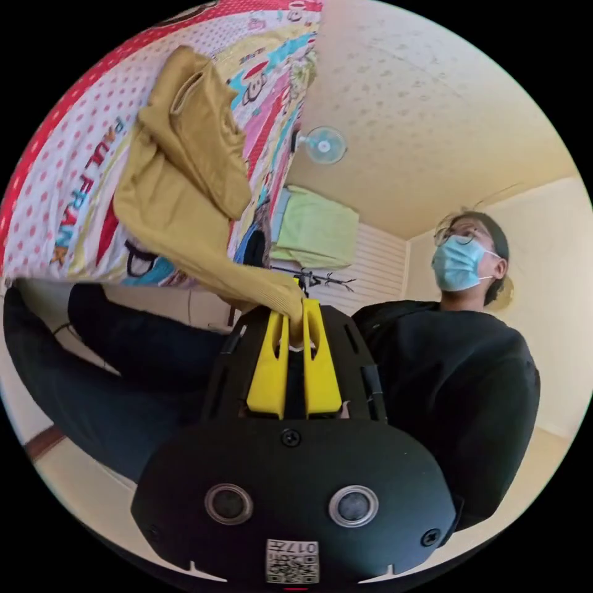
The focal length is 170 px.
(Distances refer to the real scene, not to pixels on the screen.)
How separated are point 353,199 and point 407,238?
1543 millimetres

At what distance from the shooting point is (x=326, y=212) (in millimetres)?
2409

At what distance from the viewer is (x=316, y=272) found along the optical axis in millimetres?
2792

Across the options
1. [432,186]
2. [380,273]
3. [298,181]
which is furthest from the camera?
[380,273]

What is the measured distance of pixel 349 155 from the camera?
4.890 ft

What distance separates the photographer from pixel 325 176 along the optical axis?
1.924 m

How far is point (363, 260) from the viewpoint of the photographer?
2.882 m

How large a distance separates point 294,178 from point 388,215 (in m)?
1.626

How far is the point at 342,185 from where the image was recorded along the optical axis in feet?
6.702

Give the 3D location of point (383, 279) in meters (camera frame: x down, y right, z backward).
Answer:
(-0.432, 1.539, -2.955)

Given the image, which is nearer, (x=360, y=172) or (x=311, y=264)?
(x=360, y=172)

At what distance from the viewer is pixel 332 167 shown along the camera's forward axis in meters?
1.725

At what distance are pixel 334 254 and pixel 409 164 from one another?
64.22 inches

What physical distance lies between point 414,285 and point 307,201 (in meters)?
2.391

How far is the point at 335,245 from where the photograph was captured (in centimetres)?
253.6

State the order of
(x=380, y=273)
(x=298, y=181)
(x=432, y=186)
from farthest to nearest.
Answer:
(x=380, y=273), (x=298, y=181), (x=432, y=186)

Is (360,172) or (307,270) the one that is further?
(307,270)

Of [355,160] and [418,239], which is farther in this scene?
[418,239]

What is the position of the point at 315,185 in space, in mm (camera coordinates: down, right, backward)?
(-1667, 228, -2139)

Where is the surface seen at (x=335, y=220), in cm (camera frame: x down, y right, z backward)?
(-126.5, 56.1, -247.2)

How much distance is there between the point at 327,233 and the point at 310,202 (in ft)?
1.726

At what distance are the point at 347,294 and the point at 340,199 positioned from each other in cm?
156.0

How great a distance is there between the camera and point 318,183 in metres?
2.090
